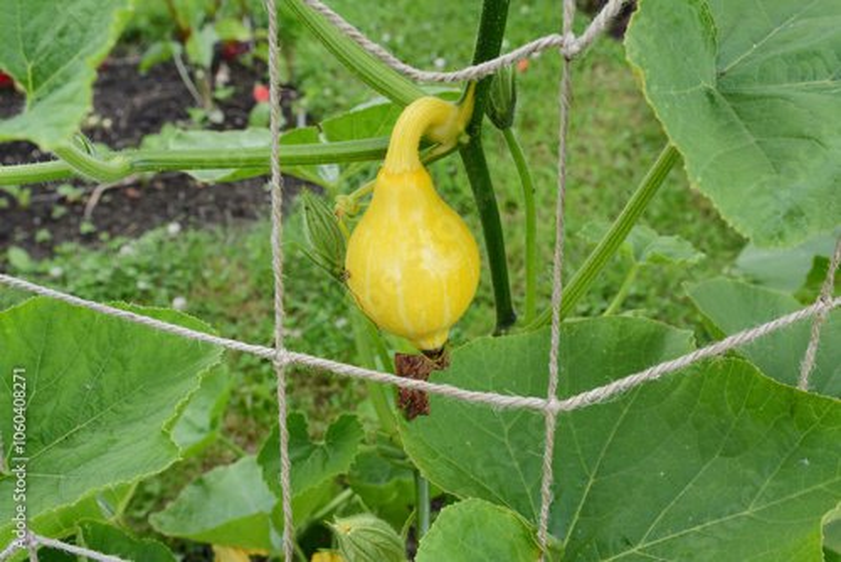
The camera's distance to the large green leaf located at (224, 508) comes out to 27.0 in.
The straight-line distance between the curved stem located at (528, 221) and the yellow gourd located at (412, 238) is 3.9 in.
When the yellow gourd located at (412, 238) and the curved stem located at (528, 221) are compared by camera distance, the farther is the curved stem.
